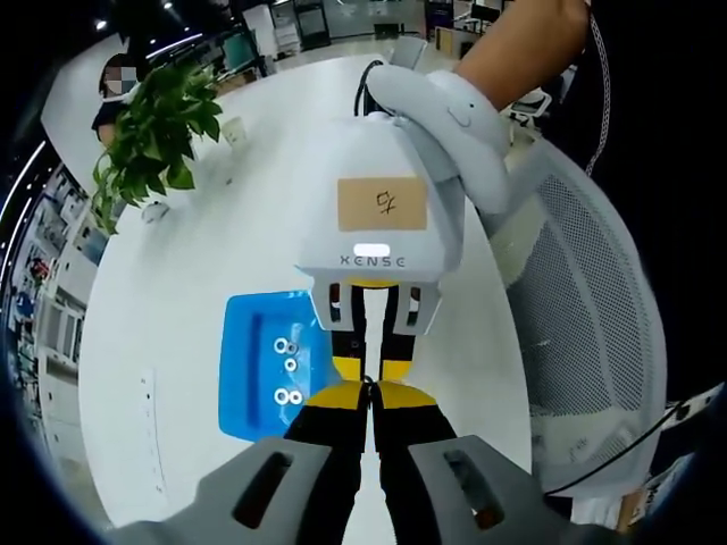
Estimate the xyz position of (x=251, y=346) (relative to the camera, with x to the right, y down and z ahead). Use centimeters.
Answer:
(-15.2, 9.6, 27.5)

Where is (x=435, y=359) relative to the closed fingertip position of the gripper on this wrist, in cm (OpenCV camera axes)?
(7.3, 4.0, 13.8)

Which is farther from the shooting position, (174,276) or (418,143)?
(174,276)

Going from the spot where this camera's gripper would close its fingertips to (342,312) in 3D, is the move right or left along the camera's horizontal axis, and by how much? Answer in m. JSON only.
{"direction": "left", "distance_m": 0.020}

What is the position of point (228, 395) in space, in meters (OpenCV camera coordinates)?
(-0.160, 0.141, 0.215)

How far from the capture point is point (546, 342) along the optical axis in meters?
0.261

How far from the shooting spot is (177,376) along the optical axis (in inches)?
10.49

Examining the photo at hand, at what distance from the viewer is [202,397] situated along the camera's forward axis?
0.251 metres

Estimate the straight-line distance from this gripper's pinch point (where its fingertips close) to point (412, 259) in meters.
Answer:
0.080

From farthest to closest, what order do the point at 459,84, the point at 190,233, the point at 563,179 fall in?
the point at 190,233, the point at 563,179, the point at 459,84

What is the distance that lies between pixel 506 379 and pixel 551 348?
0.098m

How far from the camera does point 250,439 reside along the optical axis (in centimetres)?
17.8

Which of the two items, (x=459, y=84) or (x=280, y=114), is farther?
(x=280, y=114)

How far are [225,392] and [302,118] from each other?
0.671 m

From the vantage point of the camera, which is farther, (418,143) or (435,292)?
(435,292)

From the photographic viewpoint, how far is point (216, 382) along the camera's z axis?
0.262 m

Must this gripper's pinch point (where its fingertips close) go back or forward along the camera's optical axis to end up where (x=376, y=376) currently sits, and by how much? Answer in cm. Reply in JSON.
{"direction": "forward", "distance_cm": 13.7}

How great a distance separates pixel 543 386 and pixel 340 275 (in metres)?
0.360

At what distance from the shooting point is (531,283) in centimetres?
30.0

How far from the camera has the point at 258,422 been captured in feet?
0.756

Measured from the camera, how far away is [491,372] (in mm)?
236

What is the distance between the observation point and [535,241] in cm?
28.2

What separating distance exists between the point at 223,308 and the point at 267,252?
11.2 cm

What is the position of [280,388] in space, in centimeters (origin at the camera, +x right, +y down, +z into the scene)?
(-10.6, 13.9, 25.1)

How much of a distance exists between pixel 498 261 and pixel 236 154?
26.13 inches

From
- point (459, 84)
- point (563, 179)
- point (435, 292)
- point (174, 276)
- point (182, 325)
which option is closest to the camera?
point (459, 84)

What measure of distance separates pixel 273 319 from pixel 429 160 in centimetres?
28.7
